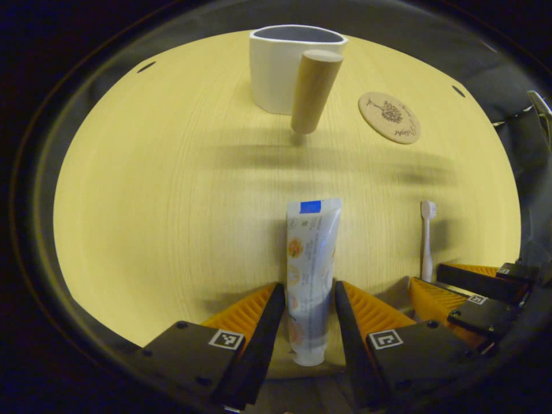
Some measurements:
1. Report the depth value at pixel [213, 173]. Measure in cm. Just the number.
15.6
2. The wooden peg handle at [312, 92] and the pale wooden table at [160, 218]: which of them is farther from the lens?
pale wooden table
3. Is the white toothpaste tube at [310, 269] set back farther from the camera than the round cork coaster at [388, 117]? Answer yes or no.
No
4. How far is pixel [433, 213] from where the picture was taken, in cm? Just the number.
14.1
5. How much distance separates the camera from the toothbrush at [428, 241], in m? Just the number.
0.139
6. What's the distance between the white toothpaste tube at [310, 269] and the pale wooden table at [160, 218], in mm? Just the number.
142
